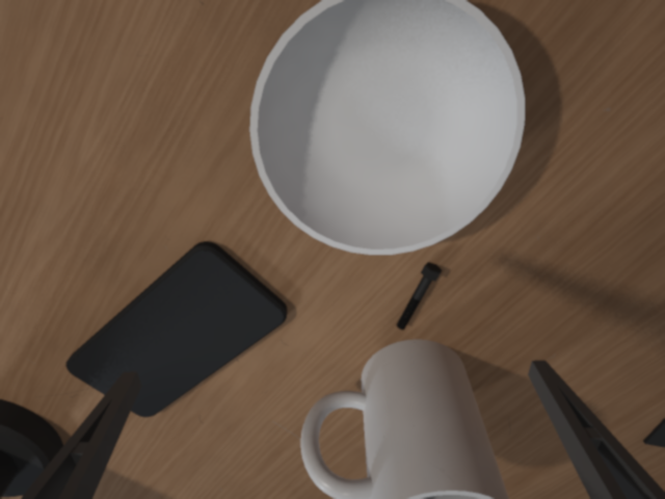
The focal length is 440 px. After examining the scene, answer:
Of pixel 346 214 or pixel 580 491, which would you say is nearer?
pixel 346 214

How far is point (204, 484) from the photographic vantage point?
355mm

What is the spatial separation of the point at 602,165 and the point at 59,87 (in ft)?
0.855

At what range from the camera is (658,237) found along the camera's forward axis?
23.8cm

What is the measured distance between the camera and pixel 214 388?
29.9cm

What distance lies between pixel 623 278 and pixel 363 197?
6.30 inches

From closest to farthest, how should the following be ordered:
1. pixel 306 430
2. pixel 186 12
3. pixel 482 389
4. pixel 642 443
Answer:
pixel 186 12, pixel 306 430, pixel 482 389, pixel 642 443

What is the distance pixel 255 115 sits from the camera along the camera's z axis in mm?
178

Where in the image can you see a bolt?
(419, 293)

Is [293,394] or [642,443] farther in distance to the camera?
[642,443]

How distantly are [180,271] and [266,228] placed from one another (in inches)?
2.12

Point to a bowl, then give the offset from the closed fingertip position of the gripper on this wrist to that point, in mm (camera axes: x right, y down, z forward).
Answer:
(387,122), offset (25, -87, 104)

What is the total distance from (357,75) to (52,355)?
0.845 ft

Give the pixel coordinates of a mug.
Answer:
(410, 429)

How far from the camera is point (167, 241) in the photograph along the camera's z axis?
242 millimetres

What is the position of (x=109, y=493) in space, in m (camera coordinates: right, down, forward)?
(-0.183, 0.200, 0.362)

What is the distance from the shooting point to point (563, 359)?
283mm

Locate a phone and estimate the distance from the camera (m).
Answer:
(181, 329), 0.262 m

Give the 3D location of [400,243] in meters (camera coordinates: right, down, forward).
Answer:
(0.032, -0.003, 0.209)

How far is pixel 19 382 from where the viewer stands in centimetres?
29.8

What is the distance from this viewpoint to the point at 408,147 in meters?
0.210
